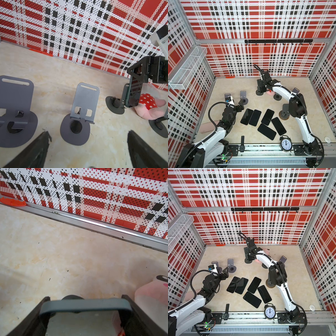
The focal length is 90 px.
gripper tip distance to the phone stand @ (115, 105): 30.6 centimetres
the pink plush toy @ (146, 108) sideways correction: right 22.7 centimetres
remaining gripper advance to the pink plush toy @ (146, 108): 21.8 centimetres
